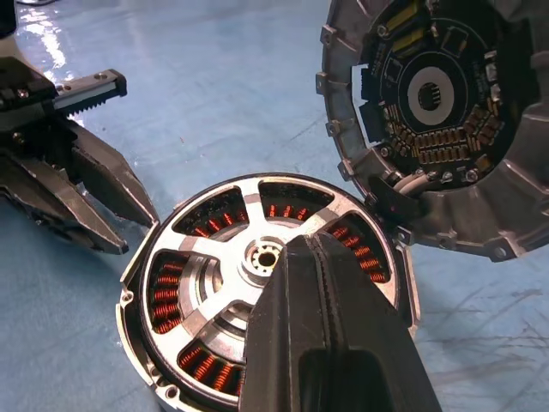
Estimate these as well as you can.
Between the spot at <286, 26> and the spot at <396, 297>, what's the distance?
[1] 38.0 cm [2] 23.4 cm [3] 14.5 cm
Answer: [1]
What is the distance between the camera and the spot at <435, 45>?
[1] 13.8 cm [2] 9.1 cm [3] 6.0 cm
Answer: [2]
Give an estimate of the distance between the spot at <304, 264> and the spot at <475, 347>.
[1] 13.8 cm [2] 9.0 cm [3] 5.8 cm
Answer: [2]
How far away from the viewer does the spot at <286, 26> sit?
[1] 39.6 cm [2] 18.6 cm
Answer: [1]
Are the camera and the spot at <475, 347> separated by more than 20 cm?
[1] Yes [2] No
Answer: [2]
Please compare the spot at <396, 297> and the spot at <304, 264> and say which is nearer to the camera.
[1] the spot at <304, 264> [2] the spot at <396, 297>
Answer: [1]
what is distance of the spot at <476, 363> to the camera
[1] 12.0 cm [2] 3.7 cm [3] 6.7 cm [4] 2.1 cm
Answer: [1]
